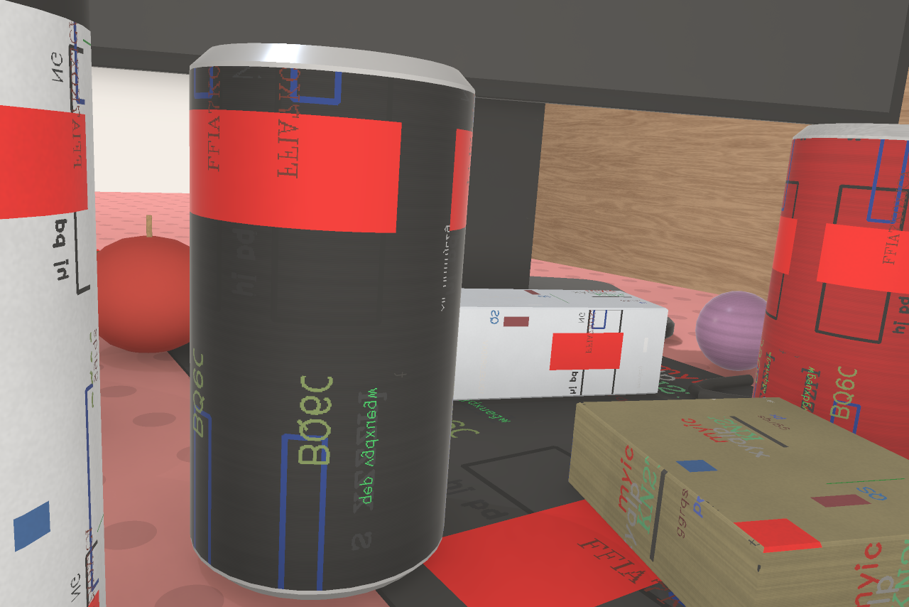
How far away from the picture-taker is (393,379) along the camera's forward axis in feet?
0.53

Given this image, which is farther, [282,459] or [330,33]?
[330,33]

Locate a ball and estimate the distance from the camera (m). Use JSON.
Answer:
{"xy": [731, 330], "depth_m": 0.374}

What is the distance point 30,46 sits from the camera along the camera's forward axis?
91 millimetres

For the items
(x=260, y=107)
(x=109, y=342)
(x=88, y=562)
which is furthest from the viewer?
(x=109, y=342)

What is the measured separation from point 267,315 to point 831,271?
0.613ft

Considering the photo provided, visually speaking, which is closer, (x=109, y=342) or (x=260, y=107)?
(x=260, y=107)

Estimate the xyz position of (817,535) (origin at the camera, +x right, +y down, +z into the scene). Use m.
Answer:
(0.078, 0.050, 0.157)

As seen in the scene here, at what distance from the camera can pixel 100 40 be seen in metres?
0.46

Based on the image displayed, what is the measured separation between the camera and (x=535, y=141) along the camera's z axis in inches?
19.98

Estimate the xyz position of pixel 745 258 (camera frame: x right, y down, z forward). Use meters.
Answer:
(1.347, -0.209, 3.382)

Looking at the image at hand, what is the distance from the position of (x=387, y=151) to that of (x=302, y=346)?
0.04 m

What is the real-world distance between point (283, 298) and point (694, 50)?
17.05 inches

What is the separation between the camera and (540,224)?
4950mm

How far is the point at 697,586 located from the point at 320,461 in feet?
0.30

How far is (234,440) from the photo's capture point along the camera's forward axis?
160mm

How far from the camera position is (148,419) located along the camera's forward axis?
0.27 metres

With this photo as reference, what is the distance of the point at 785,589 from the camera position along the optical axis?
15.3 centimetres
